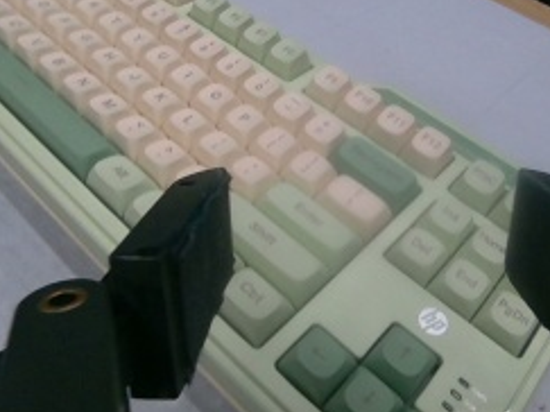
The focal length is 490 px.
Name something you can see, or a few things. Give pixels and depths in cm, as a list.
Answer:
- keyboard (134, 89): 22.2 cm

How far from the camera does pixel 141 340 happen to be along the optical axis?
0.250 ft

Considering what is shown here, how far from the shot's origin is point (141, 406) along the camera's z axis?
0.540 ft

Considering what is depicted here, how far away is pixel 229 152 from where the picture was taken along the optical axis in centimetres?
20.0

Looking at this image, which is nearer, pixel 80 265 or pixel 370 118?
pixel 80 265

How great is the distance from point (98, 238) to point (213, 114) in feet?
0.237

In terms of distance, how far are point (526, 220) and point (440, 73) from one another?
0.246 meters

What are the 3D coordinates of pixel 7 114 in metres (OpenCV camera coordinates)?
(-0.110, -0.038, 0.216)

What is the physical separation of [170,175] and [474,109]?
0.641 ft

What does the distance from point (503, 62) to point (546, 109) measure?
0.176 ft

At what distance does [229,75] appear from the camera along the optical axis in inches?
9.02

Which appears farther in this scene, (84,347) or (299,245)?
(299,245)

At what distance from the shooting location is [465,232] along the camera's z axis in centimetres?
18.1

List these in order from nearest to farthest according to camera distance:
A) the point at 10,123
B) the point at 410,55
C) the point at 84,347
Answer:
the point at 84,347 < the point at 10,123 < the point at 410,55

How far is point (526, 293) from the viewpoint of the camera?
93 millimetres

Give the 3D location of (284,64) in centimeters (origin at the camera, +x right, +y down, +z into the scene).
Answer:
(0.5, -6.8, 23.7)

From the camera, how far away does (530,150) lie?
0.887 ft

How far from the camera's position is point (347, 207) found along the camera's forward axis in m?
0.186
